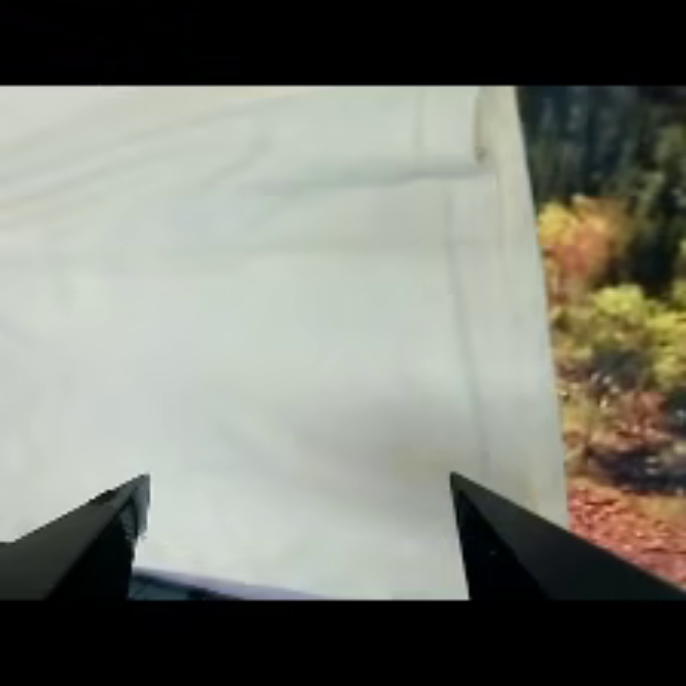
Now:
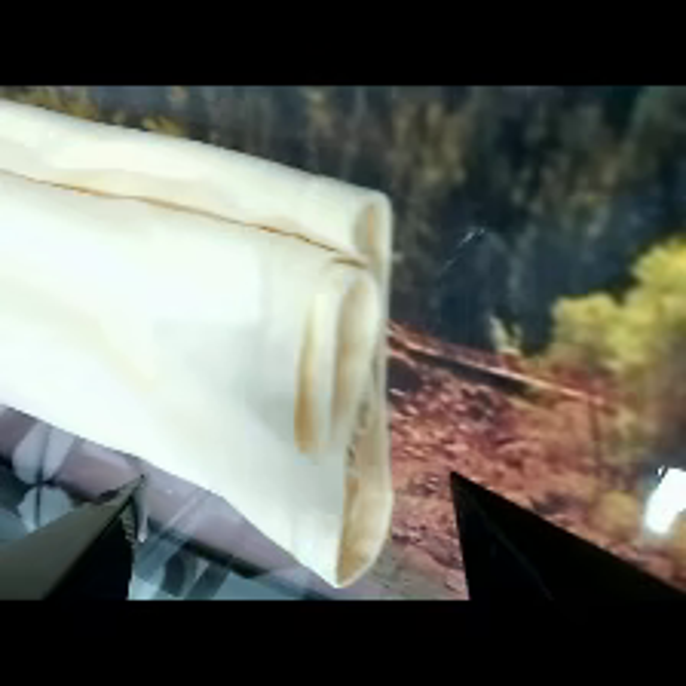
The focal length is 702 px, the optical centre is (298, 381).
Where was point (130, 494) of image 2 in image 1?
on the gripper
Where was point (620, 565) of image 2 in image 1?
on the gripper
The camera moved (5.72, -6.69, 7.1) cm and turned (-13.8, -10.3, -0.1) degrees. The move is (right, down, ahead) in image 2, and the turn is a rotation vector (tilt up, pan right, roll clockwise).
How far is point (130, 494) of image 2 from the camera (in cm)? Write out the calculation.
In image 1: it moves with the camera, so can't triangulate
Depth by eye ≈ 17.9 cm
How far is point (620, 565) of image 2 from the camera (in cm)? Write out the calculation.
In image 1: it moves with the camera, so can't triangulate
Depth by eye ≈ 13.7 cm
